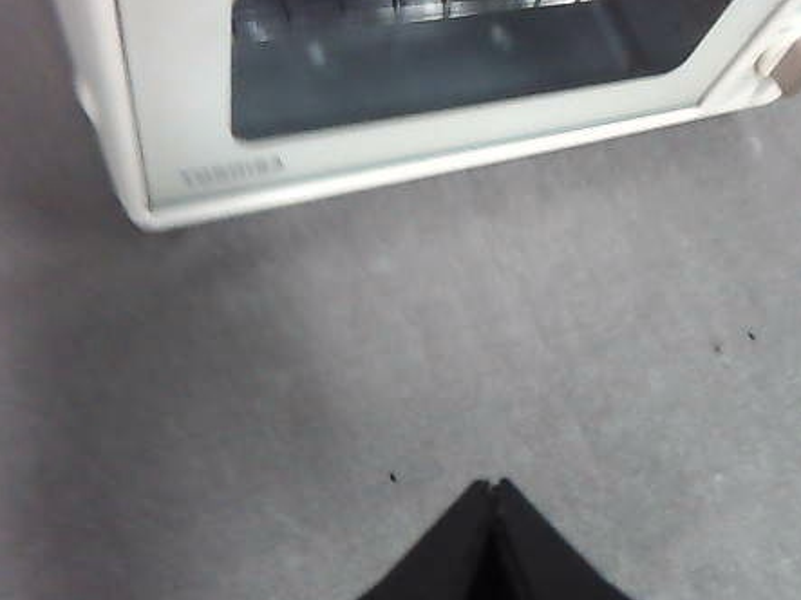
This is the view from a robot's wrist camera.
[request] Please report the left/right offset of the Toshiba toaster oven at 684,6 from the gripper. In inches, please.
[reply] Roughly 3.4 in right.
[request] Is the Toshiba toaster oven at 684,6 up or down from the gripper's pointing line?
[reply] Shift up.
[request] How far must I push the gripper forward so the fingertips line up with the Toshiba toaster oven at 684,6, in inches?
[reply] 11.7 in along the approach axis.
